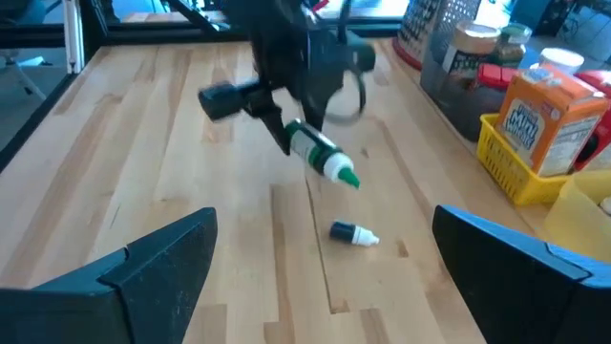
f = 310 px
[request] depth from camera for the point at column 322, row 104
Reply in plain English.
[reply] 33.5 centimetres.
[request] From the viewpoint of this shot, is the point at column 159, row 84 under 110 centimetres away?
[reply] yes
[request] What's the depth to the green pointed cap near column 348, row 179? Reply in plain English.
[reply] Approximately 30.3 centimetres.
